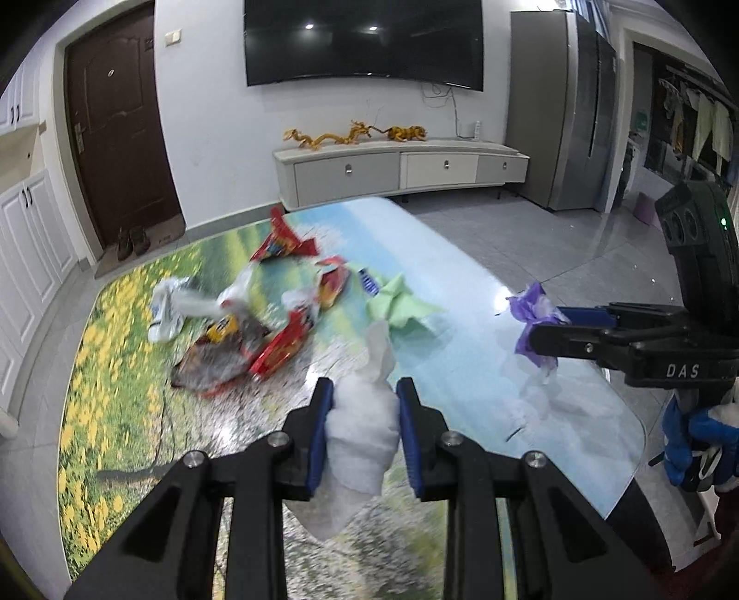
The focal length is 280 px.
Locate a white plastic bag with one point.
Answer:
(175, 309)

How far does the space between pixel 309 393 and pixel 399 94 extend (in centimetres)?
183.4

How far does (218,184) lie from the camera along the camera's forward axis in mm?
1337

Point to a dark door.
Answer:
(120, 134)

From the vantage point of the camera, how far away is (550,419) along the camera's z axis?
7.49 inches

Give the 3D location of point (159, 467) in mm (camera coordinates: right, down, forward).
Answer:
(-170, 129, 160)

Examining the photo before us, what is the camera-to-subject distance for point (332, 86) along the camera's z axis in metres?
1.212

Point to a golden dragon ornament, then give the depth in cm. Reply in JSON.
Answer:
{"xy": [355, 134], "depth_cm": 135.0}

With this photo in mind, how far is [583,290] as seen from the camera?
3.473 feet

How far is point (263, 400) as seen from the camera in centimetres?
21.6

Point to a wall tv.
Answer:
(364, 41)

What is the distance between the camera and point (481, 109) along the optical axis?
1608mm

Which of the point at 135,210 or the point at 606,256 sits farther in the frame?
the point at 135,210

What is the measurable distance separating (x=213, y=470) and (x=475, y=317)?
0.898 feet

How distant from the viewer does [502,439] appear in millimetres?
184

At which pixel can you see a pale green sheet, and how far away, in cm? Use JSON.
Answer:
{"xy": [399, 306], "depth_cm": 26.0}

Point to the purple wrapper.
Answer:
(530,318)

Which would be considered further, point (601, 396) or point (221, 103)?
point (221, 103)

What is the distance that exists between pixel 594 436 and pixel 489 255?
1.202 metres

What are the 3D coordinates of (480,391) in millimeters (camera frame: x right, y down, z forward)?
(96, 67, 218)

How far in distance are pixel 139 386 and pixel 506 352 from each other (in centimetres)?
37.2

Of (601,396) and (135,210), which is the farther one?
(135,210)

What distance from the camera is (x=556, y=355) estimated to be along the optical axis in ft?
0.430
